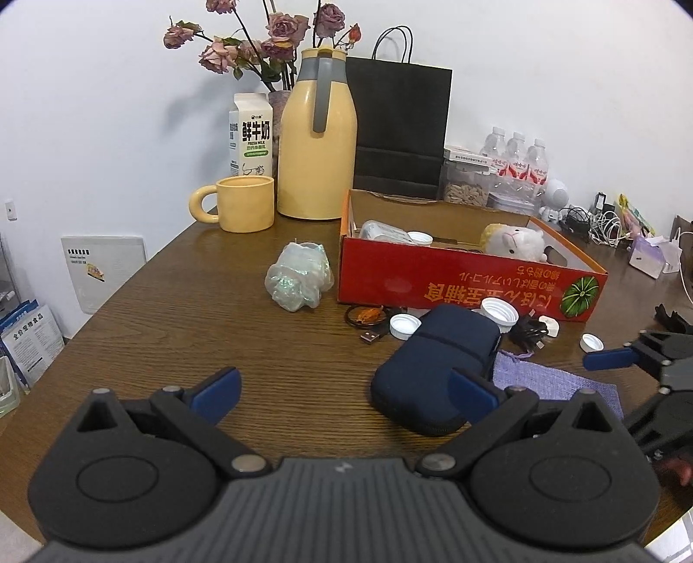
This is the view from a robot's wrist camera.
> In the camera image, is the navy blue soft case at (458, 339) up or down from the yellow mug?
down
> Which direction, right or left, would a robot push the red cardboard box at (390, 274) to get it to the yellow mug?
left
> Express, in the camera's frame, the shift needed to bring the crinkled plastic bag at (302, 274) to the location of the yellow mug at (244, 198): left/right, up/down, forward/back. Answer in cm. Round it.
12 centimetres to the left; 13 centimetres up; 18 centimetres forward
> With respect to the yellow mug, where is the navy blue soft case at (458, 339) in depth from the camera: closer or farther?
closer
